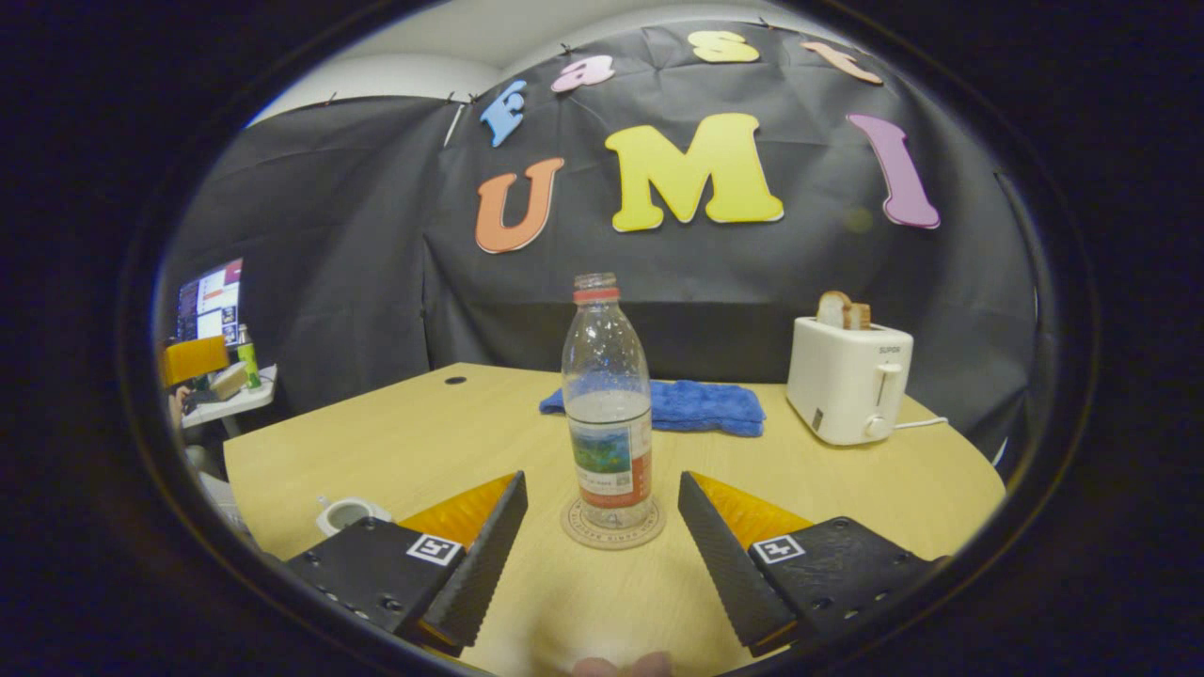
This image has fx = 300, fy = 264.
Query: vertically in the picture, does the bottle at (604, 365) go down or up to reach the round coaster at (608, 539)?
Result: down
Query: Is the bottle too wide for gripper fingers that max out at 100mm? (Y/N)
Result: N
